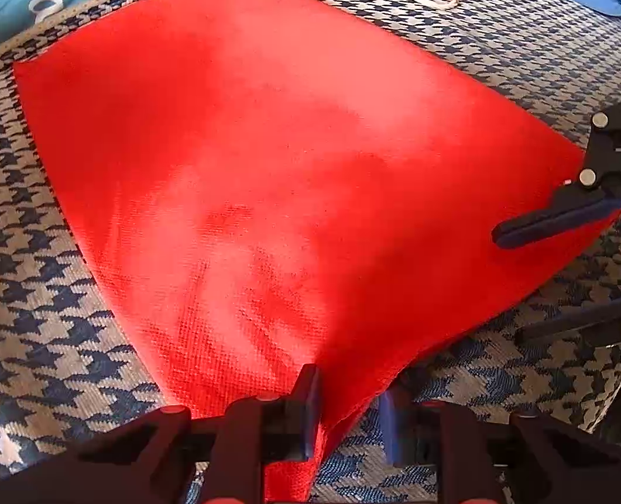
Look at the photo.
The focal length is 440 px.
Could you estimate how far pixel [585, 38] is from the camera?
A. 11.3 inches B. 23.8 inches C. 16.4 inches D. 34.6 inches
C
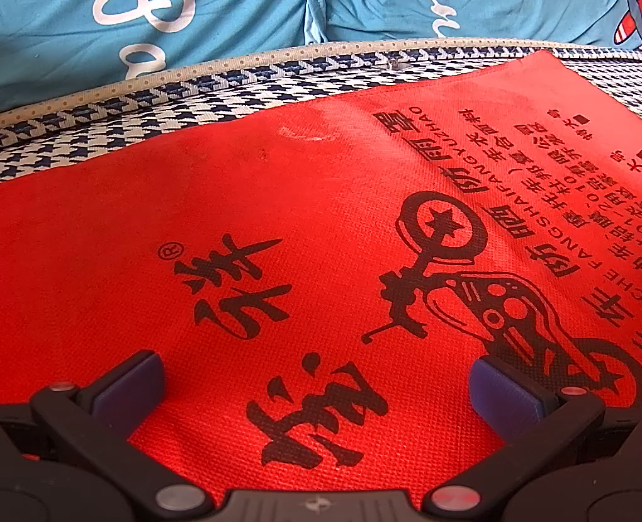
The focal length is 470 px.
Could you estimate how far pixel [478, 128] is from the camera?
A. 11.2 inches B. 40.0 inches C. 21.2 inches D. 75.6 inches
A
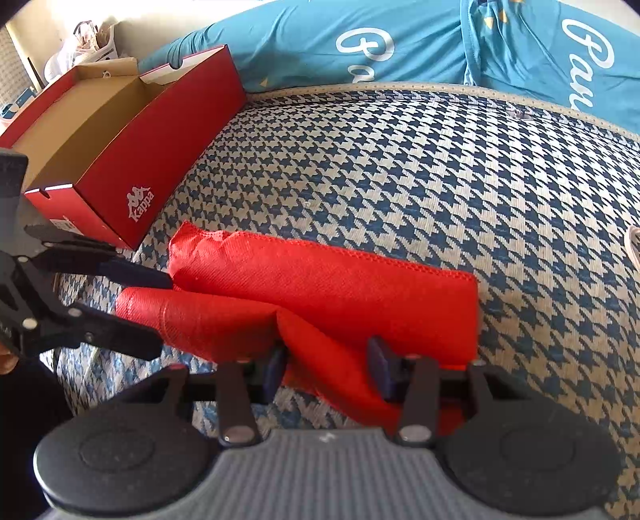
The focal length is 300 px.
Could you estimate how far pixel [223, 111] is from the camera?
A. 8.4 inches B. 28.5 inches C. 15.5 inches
C
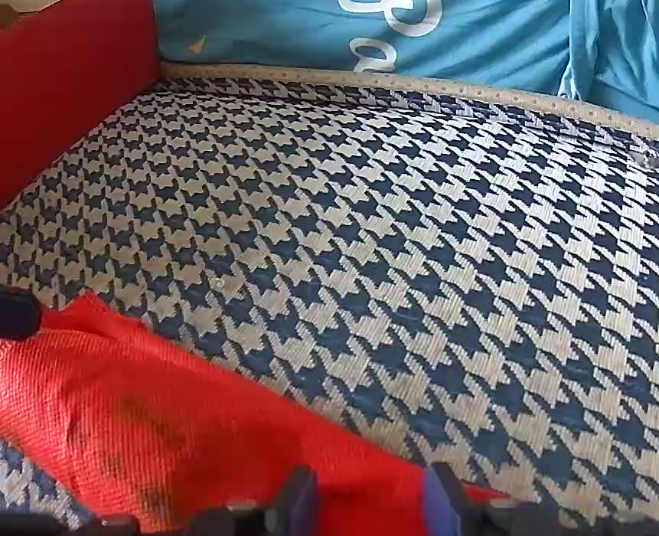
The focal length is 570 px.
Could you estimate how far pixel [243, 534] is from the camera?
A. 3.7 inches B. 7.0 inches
A
